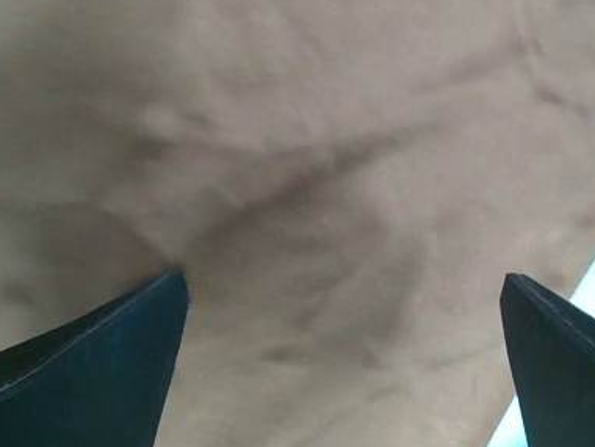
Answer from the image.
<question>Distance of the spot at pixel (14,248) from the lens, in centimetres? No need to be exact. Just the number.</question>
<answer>14</answer>
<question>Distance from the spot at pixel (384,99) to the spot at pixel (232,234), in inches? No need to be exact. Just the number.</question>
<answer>2</answer>
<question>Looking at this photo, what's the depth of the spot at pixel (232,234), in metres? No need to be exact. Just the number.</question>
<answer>0.16</answer>
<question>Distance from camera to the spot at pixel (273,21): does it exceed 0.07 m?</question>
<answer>Yes</answer>
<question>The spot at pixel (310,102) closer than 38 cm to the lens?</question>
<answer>Yes</answer>
